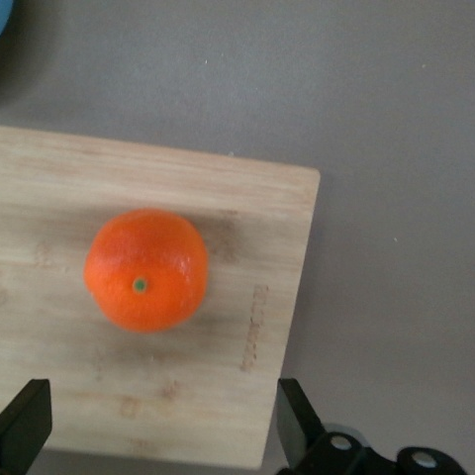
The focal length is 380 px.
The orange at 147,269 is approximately 71 millimetres in width.
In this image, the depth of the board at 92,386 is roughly 286 millimetres.
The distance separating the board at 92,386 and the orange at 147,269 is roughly 133 millimetres.
